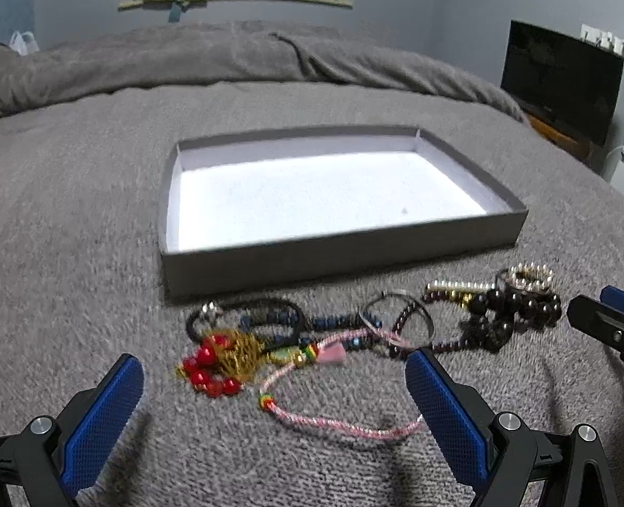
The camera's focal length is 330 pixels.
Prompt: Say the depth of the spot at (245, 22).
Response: 103.8 cm

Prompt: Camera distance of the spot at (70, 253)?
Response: 19.9 cm

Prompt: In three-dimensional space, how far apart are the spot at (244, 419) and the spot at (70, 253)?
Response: 18.7 cm

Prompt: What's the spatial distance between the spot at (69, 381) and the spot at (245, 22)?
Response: 135.4 cm

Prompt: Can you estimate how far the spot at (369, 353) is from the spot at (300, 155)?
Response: 24.7 cm

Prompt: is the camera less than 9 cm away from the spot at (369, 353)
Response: no

